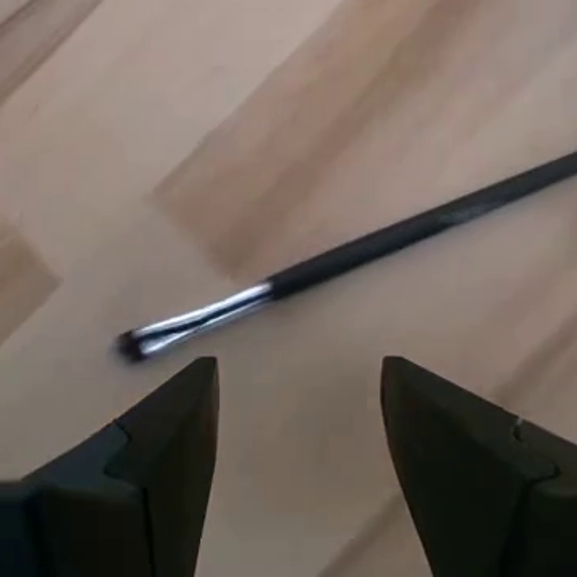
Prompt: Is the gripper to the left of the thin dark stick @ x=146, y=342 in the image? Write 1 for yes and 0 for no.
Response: 0

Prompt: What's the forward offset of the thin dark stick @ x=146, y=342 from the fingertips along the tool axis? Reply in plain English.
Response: Only counting the approach direction, the thin dark stick @ x=146, y=342 is forward of the fingertip plane by 0.6 inches.

